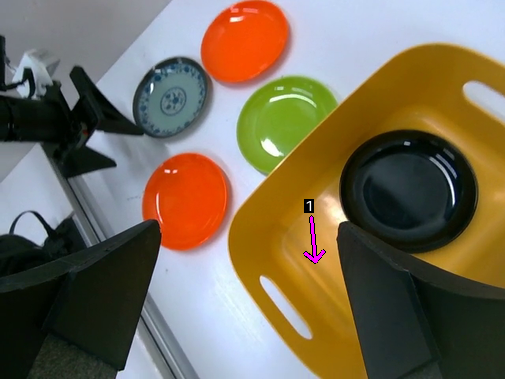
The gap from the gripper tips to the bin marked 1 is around 10.9 inches.
